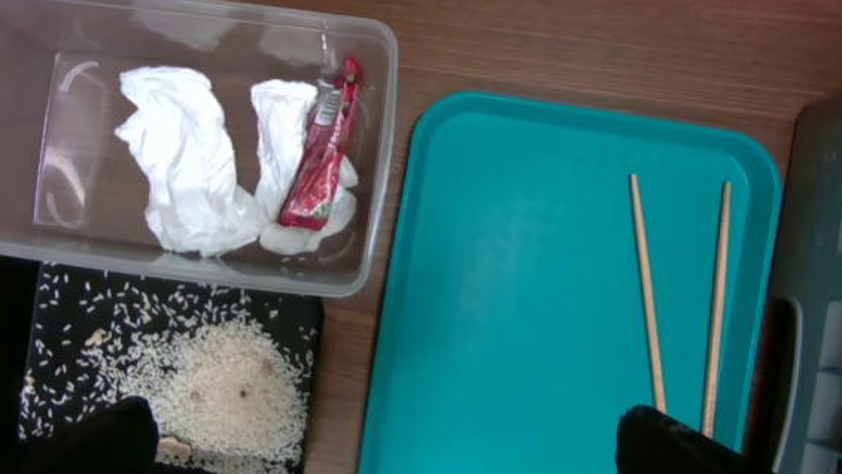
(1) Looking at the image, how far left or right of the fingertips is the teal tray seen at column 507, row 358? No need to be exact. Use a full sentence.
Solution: For the fingers to line up with the teal tray seen at column 507, row 358, the hand should shift 0.10 m right.
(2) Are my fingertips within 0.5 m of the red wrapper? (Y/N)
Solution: Y
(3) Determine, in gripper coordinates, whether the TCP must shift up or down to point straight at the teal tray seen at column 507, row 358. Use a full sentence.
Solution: To aim directly at the teal tray seen at column 507, row 358, the end effector must shift, in its own frame, down.
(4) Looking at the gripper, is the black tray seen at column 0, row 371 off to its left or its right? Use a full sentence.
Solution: Relative to my fingers, the black tray seen at column 0, row 371 is on my left.
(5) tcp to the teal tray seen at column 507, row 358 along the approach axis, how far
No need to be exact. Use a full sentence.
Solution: Along where the gripper points, the separation between its tips and the teal tray seen at column 507, row 358 is 0.25 m.
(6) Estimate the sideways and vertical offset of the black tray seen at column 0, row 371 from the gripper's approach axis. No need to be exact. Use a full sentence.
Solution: In the end effector's frame, pointing the fingers straight at the black tray seen at column 0, row 371 calls for a shift of 0.32 m left and 0.19 m down.
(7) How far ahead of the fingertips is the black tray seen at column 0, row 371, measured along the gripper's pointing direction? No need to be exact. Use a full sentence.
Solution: The forward distance from the fingertips along the tool axis to the black tray seen at column 0, row 371 is 0.24 m.
